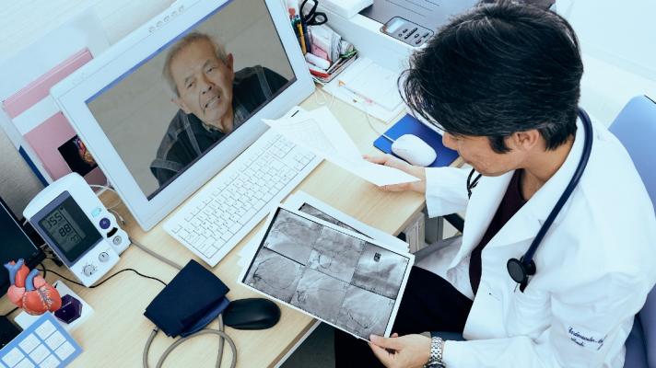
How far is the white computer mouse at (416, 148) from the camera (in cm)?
136.8
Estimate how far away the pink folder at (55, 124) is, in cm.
116.4
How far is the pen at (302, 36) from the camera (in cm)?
152.0
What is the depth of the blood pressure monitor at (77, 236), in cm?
117.9
